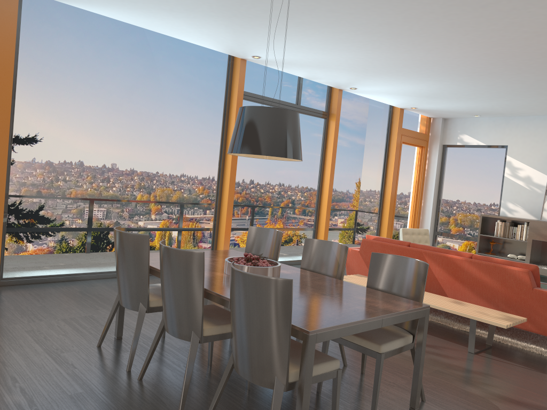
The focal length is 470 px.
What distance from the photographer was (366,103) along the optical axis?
9251mm

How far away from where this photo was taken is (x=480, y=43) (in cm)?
520

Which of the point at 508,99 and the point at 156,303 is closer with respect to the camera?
the point at 156,303

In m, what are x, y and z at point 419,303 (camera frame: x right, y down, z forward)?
(0.98, 0.69, 3.17)

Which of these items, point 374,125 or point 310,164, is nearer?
point 310,164

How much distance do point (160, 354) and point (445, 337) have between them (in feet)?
9.49

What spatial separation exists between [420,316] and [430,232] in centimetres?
790

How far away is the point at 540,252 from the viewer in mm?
8352

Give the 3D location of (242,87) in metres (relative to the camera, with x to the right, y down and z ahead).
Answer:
(-0.46, -1.66, 6.93)

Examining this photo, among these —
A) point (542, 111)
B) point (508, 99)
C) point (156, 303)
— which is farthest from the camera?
point (542, 111)

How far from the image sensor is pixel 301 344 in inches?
112

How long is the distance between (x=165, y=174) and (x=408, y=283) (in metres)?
3.99

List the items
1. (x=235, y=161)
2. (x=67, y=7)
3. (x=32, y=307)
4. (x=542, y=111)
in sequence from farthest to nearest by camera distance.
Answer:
1. (x=542, y=111)
2. (x=235, y=161)
3. (x=67, y=7)
4. (x=32, y=307)

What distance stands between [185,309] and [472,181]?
8647mm

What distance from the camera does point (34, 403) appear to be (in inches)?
109

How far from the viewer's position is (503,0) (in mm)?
4027

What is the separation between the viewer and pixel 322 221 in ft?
27.9

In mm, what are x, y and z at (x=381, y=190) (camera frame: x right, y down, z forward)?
(2250, -220, 9853)

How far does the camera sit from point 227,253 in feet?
14.6

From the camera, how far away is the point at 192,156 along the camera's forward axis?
670 centimetres

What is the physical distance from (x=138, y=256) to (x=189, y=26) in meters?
3.30

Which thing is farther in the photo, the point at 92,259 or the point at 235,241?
the point at 235,241

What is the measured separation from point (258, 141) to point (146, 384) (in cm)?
180
